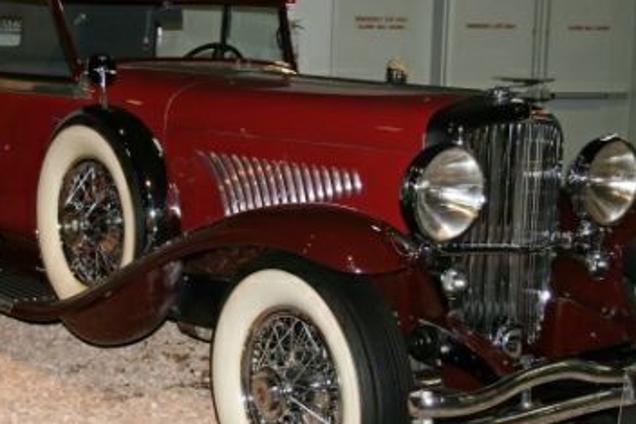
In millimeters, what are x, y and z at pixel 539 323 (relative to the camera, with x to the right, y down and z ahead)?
(729, 370, 3884)

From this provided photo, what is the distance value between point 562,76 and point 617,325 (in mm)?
6347

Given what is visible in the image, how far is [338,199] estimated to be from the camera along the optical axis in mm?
3824

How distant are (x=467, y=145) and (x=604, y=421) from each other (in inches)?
42.8

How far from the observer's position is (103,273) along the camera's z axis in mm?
4446

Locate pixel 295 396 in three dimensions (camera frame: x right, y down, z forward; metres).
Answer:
(-0.07, 0.54, 3.43)

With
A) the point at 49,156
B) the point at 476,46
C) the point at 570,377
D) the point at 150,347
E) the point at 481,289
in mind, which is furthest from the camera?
the point at 476,46

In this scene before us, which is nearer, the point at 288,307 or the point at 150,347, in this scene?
the point at 288,307

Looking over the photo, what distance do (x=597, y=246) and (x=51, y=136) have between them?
2166 mm

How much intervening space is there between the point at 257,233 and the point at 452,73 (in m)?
6.23

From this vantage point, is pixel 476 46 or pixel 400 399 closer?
pixel 400 399

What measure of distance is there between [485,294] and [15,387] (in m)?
2.06

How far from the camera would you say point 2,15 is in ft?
17.1

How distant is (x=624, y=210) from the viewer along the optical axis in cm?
400

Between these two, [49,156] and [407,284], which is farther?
[49,156]

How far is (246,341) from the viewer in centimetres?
357

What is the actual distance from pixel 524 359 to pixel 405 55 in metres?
6.02

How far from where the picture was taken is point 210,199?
4237mm

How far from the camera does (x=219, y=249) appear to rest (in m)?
4.03

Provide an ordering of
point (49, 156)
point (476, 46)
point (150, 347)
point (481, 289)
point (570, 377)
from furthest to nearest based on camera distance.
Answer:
1. point (476, 46)
2. point (150, 347)
3. point (49, 156)
4. point (481, 289)
5. point (570, 377)

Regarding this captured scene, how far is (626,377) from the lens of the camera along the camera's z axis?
2.87 m

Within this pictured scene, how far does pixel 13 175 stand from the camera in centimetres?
509

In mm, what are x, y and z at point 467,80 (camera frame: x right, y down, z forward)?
(1206, -1069, 9549)
